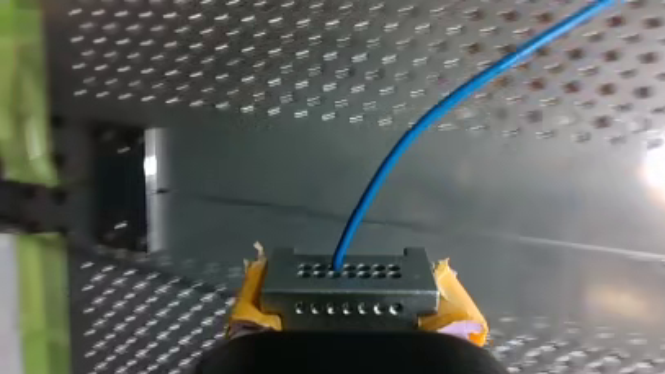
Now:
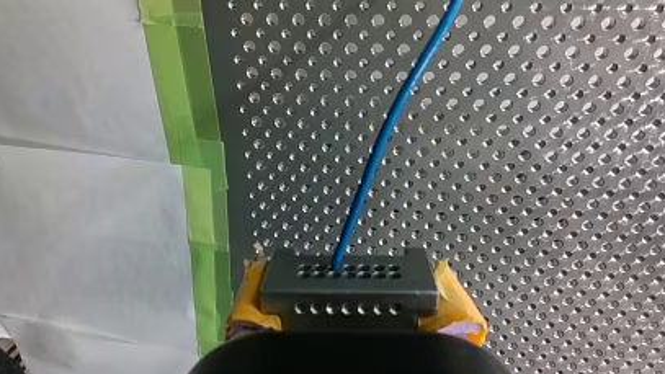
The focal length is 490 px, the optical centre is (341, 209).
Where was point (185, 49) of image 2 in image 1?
[47, 359]
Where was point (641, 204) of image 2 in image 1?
out of view
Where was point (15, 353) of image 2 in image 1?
out of view
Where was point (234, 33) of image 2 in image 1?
[87, 354]
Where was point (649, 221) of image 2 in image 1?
out of view
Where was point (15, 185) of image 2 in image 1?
out of view
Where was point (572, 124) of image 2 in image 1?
out of view
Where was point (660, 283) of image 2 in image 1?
out of view
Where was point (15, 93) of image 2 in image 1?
out of view
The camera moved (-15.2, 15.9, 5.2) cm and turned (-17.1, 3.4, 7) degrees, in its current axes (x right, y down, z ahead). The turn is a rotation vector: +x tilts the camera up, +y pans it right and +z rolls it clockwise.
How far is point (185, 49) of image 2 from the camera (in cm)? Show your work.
In image 1: (47, 359)
Lens distortion: small
With the camera's turn undone = (47, 359) rotated by (17.1, -3.4, -7) degrees = (35, 246)
Parallax in y = 246 - 49 = 197 px
Pixels from centre = 246 - 209 = 37 px
Depth = (focal length * move down - pixels from centre * move ahead) / parallax = (490 * 15.9 - 37 * 5.2) / 197 = (7791 - 192.4) / 197 = 7598.6 / 197 = 38.6 cm
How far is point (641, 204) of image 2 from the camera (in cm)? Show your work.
In image 1: out of view, so can't triangulate
Estimated depth ~ 40.4 cm
